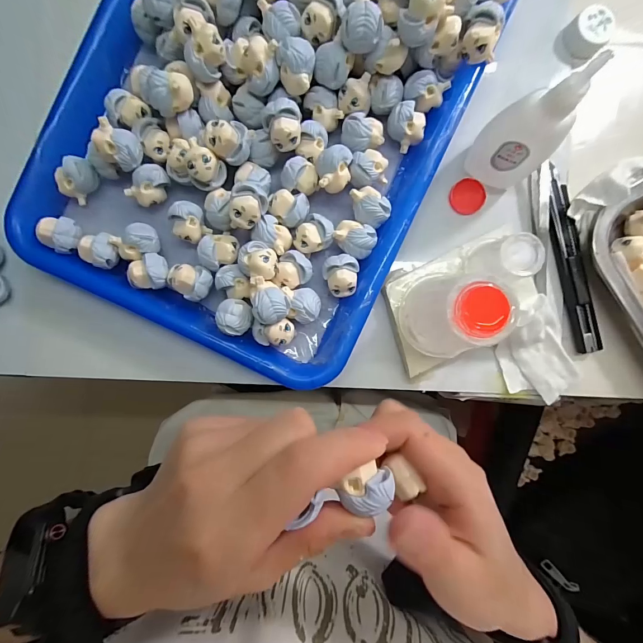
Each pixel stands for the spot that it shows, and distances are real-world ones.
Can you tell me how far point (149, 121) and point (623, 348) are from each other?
373 millimetres

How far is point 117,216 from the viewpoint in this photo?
0.243m

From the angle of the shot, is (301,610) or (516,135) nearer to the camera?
(301,610)

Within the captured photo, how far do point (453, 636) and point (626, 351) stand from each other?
0.228 meters

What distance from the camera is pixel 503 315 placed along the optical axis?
179 mm

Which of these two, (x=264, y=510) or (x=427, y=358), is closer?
(x=264, y=510)

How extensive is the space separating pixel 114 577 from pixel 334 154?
24.8 cm

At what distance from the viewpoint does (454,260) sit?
0.244 metres

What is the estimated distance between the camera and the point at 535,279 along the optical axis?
9.96 inches

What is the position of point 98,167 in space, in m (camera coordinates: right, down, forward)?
(-0.153, -0.105, 0.224)

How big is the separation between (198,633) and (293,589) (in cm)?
5.2

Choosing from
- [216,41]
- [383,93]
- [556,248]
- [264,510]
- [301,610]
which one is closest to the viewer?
[264,510]

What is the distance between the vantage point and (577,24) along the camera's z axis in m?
0.250

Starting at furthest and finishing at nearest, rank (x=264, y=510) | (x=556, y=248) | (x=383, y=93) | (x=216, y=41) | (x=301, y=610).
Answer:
(x=556, y=248) > (x=383, y=93) > (x=216, y=41) > (x=301, y=610) > (x=264, y=510)

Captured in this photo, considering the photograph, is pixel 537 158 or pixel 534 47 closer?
pixel 537 158

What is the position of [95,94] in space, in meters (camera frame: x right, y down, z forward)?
(-0.157, -0.157, 0.228)

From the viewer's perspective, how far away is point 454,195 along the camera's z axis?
0.253 m

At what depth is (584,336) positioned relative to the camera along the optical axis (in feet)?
0.813

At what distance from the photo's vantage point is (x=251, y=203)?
20.5 cm

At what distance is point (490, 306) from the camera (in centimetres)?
18.0

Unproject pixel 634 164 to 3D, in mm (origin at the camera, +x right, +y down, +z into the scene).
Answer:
(228, -114, 251)

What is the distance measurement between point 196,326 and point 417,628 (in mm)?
223

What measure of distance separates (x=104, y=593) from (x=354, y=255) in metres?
0.218
